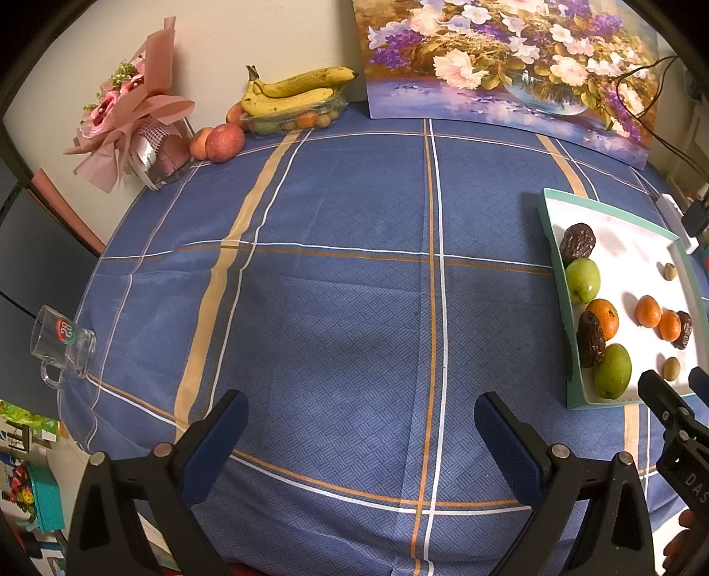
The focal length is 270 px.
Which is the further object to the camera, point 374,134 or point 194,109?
point 194,109

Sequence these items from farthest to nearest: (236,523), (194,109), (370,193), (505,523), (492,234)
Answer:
(194,109), (370,193), (492,234), (236,523), (505,523)

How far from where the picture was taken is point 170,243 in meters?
0.32

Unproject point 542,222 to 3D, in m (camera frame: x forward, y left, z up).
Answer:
(0.235, -0.201, 0.097)

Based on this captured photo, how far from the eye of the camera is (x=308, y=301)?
243mm

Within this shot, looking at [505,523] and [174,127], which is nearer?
[505,523]

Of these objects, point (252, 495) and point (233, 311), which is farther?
point (233, 311)

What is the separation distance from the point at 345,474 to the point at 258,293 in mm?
184

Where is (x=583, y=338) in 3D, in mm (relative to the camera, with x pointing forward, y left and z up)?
(154, -171, -21)

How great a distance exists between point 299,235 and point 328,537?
11.25 inches

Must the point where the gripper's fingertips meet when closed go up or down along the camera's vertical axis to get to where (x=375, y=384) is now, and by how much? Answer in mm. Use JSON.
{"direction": "down", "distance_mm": 22}

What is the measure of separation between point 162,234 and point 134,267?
0.240 ft

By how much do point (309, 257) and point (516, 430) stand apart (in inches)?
9.31

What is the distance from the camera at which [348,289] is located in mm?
243

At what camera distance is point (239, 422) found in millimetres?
94

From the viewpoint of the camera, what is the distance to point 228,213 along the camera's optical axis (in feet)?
1.05

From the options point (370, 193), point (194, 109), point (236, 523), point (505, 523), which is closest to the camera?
point (505, 523)

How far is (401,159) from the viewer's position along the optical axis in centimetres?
31.1

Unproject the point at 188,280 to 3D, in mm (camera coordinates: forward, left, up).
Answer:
(281, 206, 38)

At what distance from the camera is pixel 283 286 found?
0.836ft

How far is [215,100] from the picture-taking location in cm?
41.0

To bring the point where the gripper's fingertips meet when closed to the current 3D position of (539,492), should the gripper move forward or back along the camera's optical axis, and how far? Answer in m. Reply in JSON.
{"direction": "back", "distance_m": 0.078}

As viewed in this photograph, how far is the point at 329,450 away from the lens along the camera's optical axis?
18.7 cm

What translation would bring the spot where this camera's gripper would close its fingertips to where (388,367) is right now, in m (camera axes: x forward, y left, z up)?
(0.078, -0.024, -0.009)

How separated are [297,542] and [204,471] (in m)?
0.16

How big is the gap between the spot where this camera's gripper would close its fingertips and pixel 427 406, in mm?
87

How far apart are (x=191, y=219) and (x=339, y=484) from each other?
392mm
